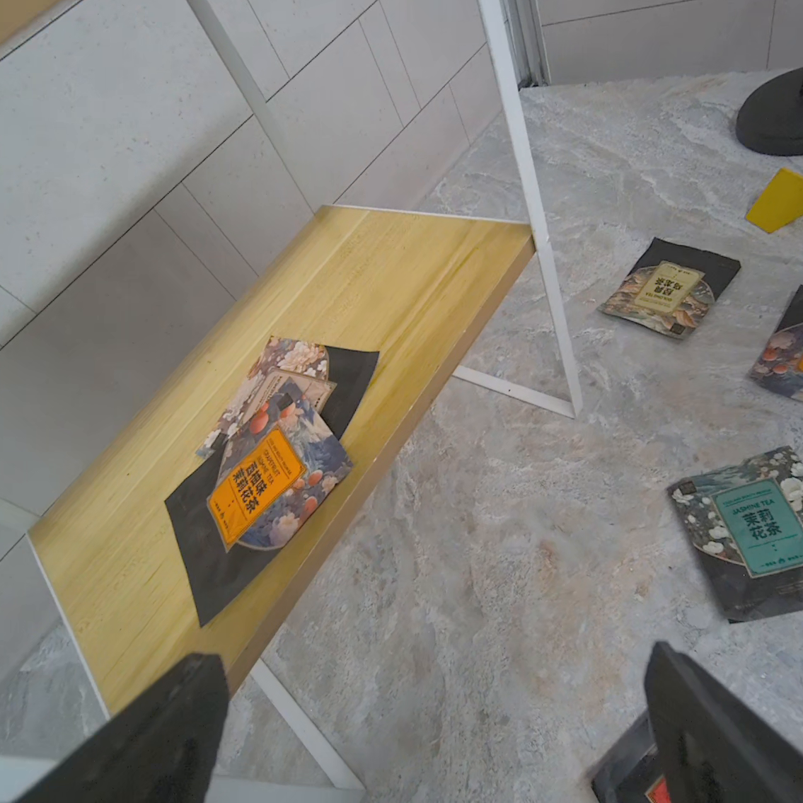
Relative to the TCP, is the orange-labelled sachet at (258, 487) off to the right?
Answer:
No.
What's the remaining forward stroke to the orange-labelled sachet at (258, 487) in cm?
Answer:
11.5 cm or so.
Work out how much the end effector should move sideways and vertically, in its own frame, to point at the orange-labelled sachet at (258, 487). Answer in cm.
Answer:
It's 8.2 cm left and 4.4 cm down in the gripper's frame.
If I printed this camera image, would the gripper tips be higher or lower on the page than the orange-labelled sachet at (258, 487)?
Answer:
In the camera image, the gripper tips appear lower than the orange-labelled sachet at (258, 487).
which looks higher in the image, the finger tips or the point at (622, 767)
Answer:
In the image, the finger tips appear higher than the point at (622, 767).
